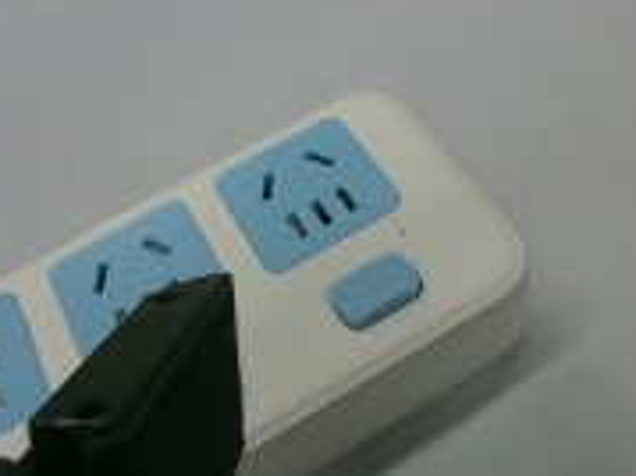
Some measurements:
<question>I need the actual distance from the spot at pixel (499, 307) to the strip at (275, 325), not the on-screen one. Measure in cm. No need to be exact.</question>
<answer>5</answer>
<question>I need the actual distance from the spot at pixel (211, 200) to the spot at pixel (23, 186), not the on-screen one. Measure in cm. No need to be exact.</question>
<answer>9</answer>
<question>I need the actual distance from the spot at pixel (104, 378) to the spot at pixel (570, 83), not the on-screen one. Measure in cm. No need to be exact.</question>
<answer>18</answer>
